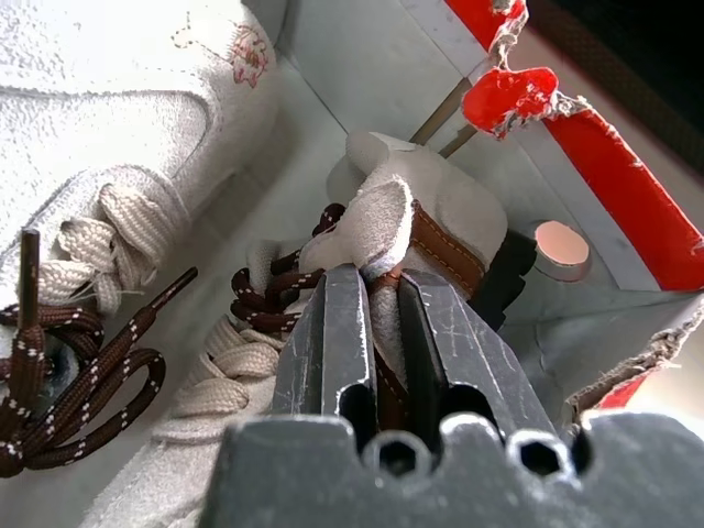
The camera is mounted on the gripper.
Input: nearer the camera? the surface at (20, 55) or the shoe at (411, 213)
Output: The surface at (20, 55) is closer to the camera.
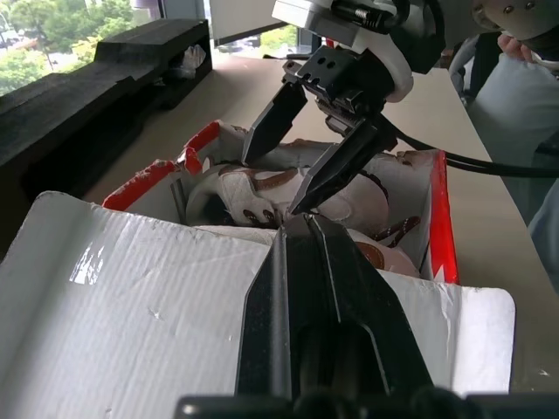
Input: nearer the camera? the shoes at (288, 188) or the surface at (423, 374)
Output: The surface at (423, 374) is closer to the camera.
